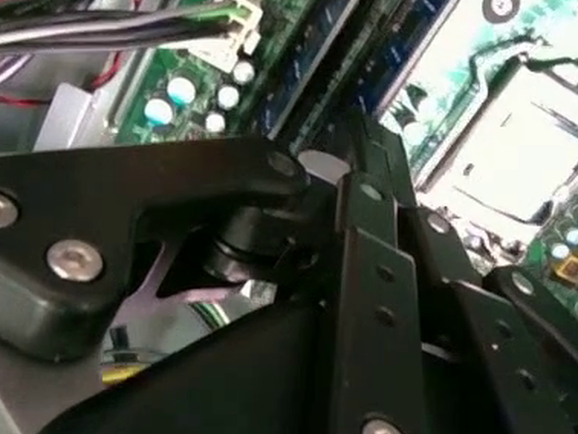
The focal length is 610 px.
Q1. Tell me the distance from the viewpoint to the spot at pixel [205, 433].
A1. 6.8 centimeters

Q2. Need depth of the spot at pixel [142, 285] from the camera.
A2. 10.5 centimeters

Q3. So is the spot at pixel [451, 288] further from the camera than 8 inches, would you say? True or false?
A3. false

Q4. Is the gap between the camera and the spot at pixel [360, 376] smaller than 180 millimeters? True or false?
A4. true

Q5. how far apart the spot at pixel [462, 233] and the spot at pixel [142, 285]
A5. 13.4 centimeters

